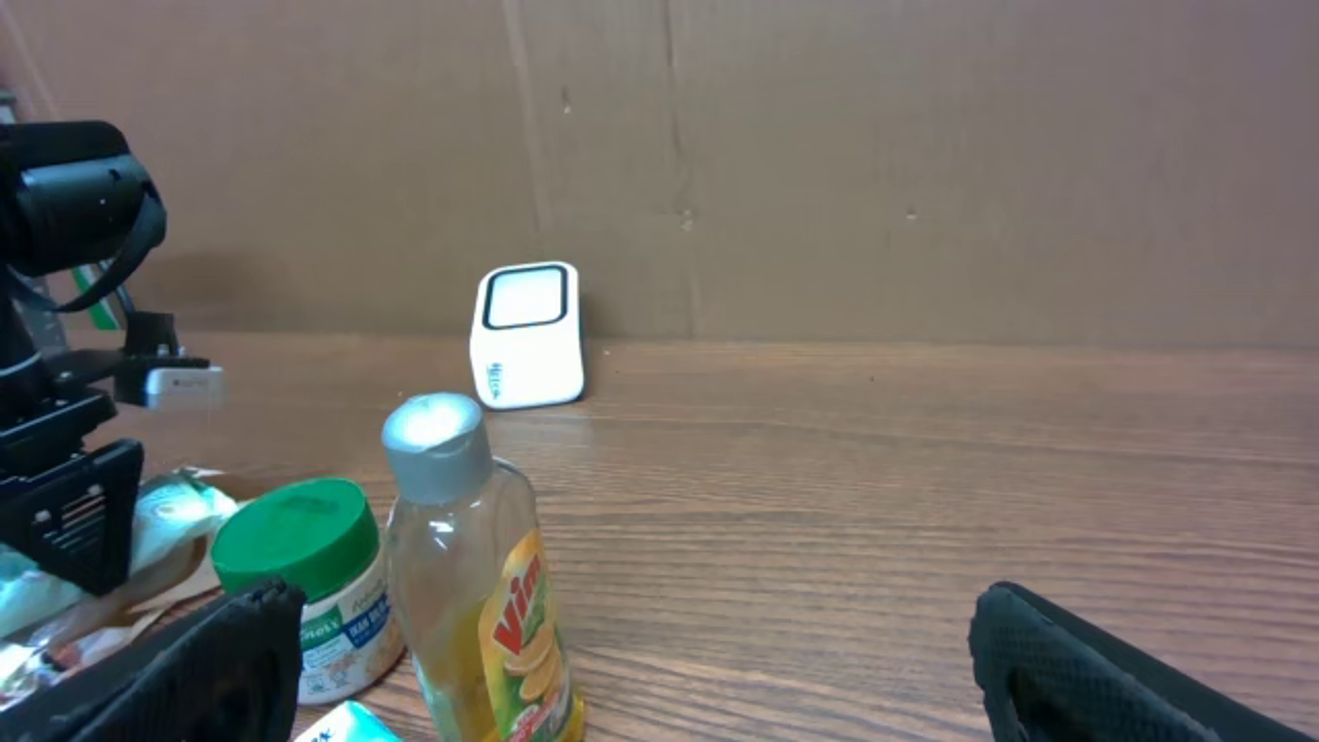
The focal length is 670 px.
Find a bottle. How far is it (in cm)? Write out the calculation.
Pixel: (464, 553)
Opposite edges: (391, 594), (543, 557)
Apparent size = sqrt((543 - 391)^2 + (594 - 557)^2) = 156 px
Actual size: about 5.1 cm
Distance from the camera = focal length * actual size / apparent size = 670 * 5.1 / 156 = 21.9 cm
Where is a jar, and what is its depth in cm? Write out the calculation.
Pixel: (299, 536)
Opposite edges: (269, 493), (365, 685)
Apparent size = sqrt((365 - 269)^2 + (685 - 493)^2) = 215 px
Actual size: about 10.1 cm
Distance from the camera = focal length * actual size / apparent size = 670 * 10.1 / 215 = 31.5 cm
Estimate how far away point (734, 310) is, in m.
0.64
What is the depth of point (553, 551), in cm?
39.2
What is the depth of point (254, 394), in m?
0.64
